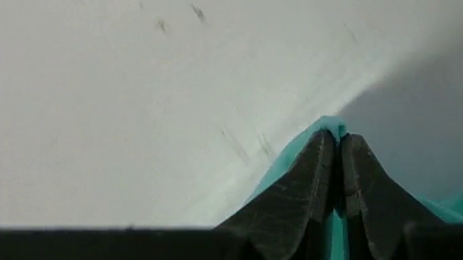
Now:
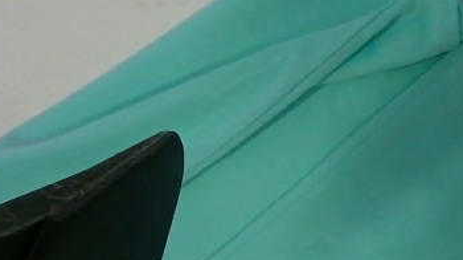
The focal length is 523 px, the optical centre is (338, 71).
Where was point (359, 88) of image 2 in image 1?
out of view
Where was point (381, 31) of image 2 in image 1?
out of view
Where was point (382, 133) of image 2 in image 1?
out of view
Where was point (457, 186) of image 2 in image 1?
out of view
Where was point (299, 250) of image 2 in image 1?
out of view
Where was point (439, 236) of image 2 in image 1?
out of view
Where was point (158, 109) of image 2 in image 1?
out of view
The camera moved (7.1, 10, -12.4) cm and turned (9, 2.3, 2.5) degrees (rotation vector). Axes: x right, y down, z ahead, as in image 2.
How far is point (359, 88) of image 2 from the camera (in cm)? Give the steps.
Match in image 1: out of view, so can't triangulate
Estimated depth ≈ 28.4 cm
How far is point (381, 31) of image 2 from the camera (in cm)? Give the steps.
Match in image 1: out of view, so can't triangulate
Estimated depth ≈ 28.6 cm
